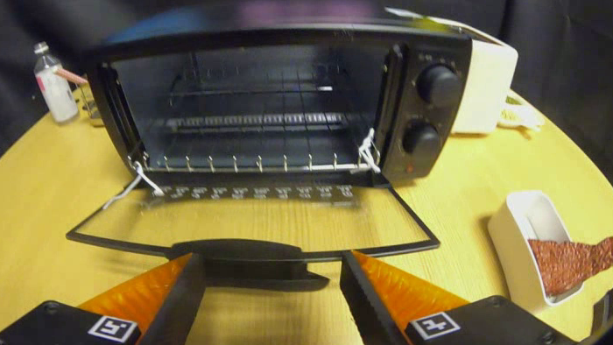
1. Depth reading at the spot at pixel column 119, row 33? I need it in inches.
7.8 inches
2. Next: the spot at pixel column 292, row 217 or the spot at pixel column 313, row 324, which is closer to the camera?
The spot at pixel column 313, row 324
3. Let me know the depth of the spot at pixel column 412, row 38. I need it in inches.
7.4 inches
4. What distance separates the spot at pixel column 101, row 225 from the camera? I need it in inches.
10.0 inches
